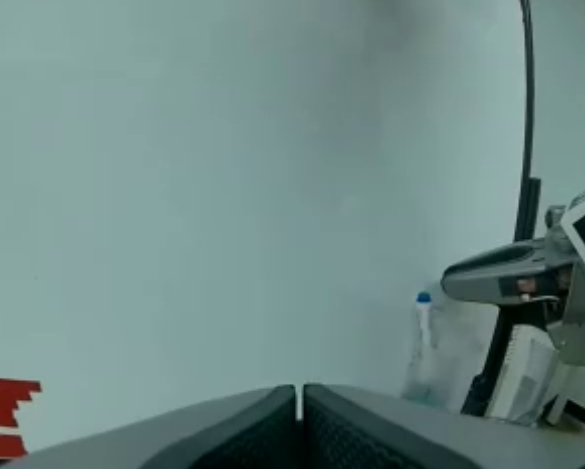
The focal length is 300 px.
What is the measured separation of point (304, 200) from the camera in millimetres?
256

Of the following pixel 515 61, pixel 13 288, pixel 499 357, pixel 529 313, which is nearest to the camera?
pixel 13 288

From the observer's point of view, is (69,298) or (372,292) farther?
(372,292)

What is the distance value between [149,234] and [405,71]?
0.277 metres

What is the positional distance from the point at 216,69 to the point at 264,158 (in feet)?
0.256

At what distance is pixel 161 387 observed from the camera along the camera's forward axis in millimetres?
236

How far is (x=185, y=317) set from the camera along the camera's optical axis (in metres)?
0.235

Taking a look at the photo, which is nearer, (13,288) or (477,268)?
(13,288)

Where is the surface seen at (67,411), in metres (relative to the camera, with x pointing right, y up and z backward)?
(-0.198, -0.155, -0.207)

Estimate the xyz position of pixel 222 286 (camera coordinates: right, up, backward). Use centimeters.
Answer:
(-5.8, -4.3, -24.2)

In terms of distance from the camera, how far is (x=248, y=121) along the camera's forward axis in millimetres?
228

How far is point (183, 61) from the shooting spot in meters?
0.203

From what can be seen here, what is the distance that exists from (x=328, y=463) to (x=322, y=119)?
24.0 cm

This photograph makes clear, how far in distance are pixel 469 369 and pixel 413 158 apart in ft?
1.083

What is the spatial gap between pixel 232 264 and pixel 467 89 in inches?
12.68

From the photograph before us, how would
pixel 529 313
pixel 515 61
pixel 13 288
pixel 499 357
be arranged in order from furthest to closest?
pixel 499 357 → pixel 515 61 → pixel 529 313 → pixel 13 288

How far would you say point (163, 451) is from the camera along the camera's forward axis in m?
0.062

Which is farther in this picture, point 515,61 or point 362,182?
point 515,61

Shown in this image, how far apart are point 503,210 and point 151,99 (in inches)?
16.57

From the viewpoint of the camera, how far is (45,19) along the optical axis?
6.21 inches

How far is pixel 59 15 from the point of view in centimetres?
16.1

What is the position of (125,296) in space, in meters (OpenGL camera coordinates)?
(-0.129, -0.048, -0.215)

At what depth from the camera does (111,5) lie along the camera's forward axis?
0.572 ft
